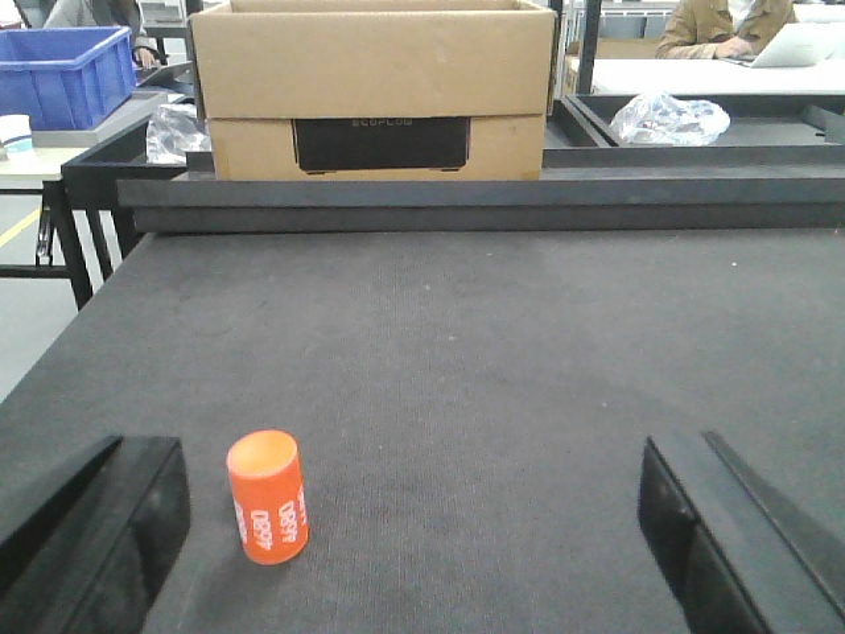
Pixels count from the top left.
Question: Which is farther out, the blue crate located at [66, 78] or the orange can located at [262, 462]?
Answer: The blue crate, I'd say.

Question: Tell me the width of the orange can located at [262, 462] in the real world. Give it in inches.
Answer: Around 1.7 inches across.

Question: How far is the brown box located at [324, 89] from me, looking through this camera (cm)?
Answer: Close to 85.8 centimeters.

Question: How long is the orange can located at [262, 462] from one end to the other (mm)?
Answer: It's about 88 millimeters long.

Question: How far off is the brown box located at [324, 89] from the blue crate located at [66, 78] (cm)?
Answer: roughly 83.2 centimeters

